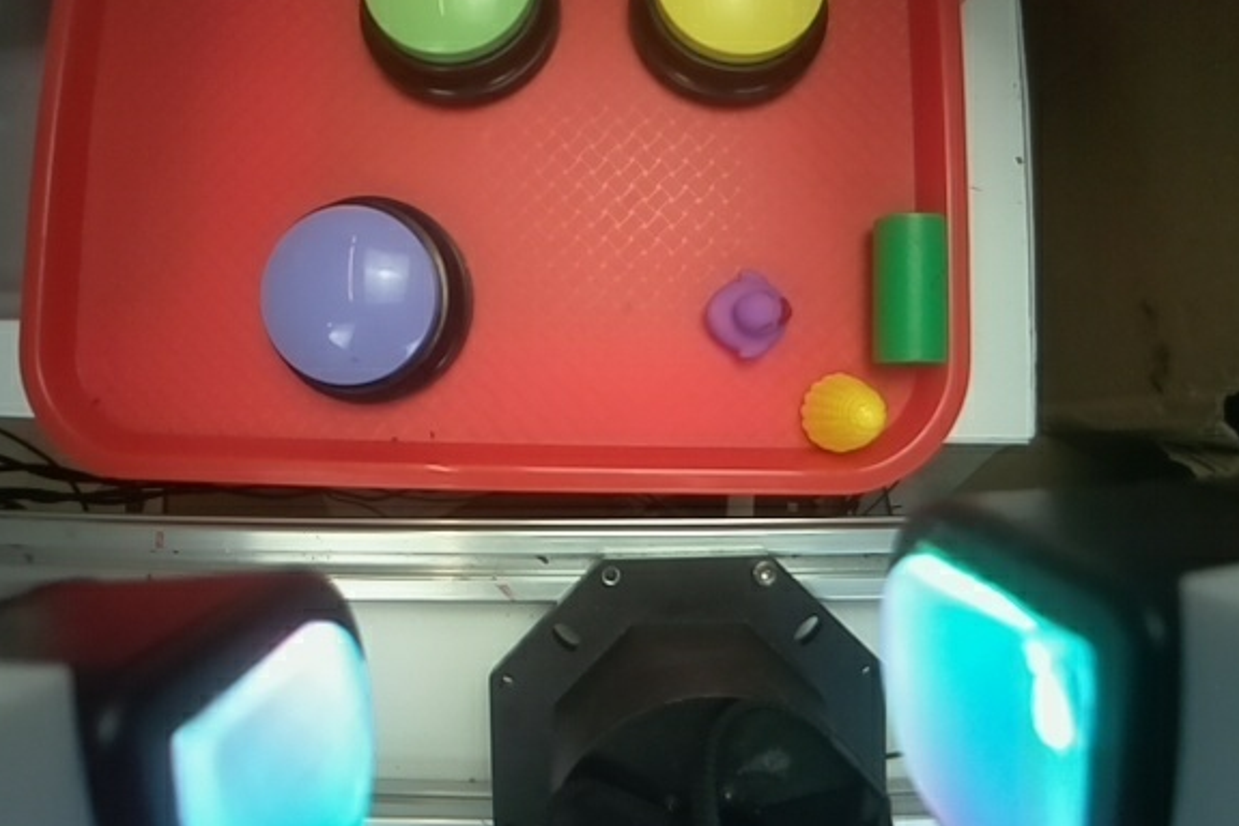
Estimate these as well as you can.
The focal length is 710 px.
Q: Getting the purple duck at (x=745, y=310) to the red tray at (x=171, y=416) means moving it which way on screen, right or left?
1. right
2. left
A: 2. left
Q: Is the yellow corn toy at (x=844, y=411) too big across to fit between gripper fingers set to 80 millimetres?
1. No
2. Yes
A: 1. No
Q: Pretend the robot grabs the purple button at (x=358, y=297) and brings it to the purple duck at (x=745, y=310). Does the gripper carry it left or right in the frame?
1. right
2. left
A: 1. right
